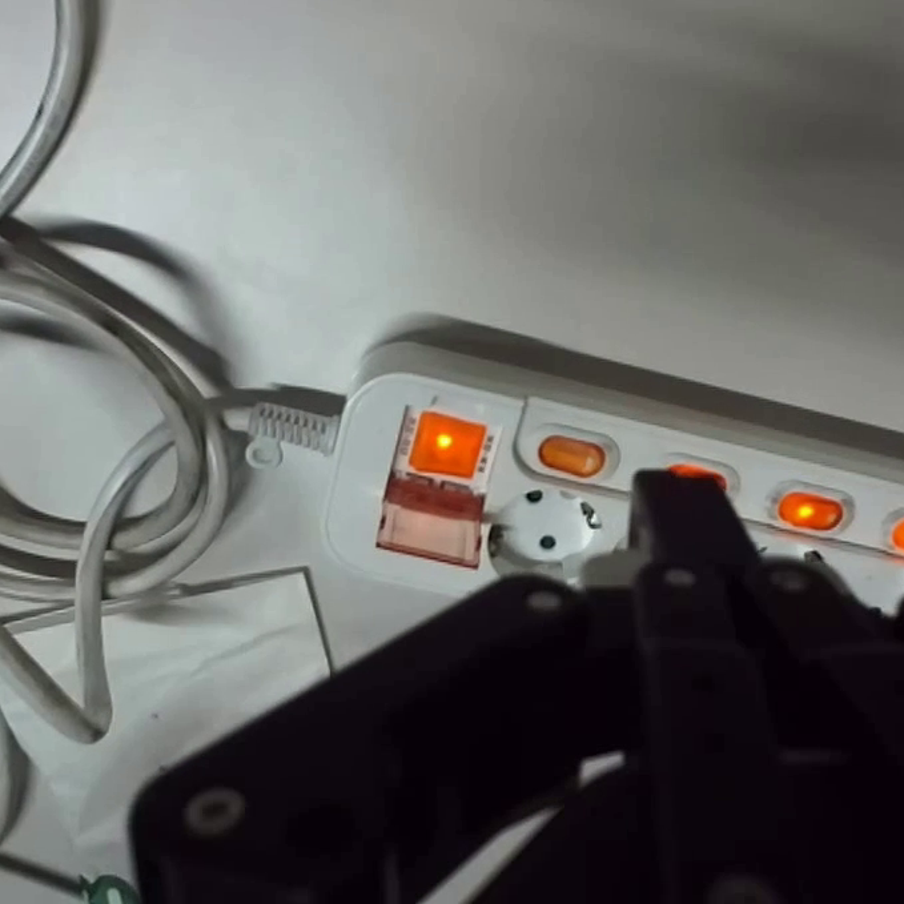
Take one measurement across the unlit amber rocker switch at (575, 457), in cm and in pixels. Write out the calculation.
Real size ≈ 2.3 cm
Endpoints: (537, 449), (604, 463)
Apparent size = √((604 − 537)² + (463 − 449)²) = 68 px
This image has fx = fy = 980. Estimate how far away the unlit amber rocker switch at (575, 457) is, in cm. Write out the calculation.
Depth = focal length × real size ÷ apparent size = 980 × 2.3 ÷ 68 = 33.1 cm
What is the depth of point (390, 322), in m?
0.337
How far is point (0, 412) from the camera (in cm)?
34.2
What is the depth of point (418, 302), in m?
0.335
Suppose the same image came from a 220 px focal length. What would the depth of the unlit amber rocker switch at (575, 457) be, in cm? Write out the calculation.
Depth = focal length × real size ÷ apparent size = 220 × 2.3 ÷ 68 = 7.4 cm
